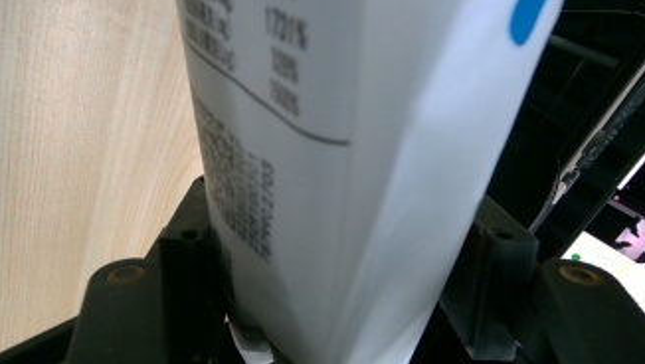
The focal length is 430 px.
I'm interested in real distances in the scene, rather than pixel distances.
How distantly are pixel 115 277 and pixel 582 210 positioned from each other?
1678 mm

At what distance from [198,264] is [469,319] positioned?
5.1cm

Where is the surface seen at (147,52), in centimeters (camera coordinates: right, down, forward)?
(-8.4, -6.2, 19.9)

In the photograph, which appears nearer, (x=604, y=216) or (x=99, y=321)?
(x=99, y=321)

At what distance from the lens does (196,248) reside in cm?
7.6

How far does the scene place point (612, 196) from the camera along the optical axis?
144.8cm

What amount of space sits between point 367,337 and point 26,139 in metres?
0.180

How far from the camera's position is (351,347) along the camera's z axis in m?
0.068

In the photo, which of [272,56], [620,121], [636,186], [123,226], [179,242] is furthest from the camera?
[636,186]

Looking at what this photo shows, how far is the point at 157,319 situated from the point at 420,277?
4.0cm

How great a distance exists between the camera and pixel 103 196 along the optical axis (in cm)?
22.8

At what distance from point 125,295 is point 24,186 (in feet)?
0.554

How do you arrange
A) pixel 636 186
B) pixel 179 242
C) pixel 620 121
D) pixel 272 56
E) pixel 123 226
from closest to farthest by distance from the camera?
pixel 272 56
pixel 179 242
pixel 123 226
pixel 620 121
pixel 636 186

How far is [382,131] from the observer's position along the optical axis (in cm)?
4.8

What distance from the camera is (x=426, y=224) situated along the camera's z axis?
0.062m

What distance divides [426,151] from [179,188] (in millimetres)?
241

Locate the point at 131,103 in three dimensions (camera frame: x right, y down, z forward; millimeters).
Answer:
(-96, -39, 208)

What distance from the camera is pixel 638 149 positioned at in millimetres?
1358

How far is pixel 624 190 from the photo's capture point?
4.660ft

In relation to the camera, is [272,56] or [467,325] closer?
[272,56]

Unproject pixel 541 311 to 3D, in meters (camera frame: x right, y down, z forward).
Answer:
(0.034, 0.020, 0.070)

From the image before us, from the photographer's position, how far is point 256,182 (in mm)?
60

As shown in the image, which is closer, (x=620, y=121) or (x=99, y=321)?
(x=99, y=321)
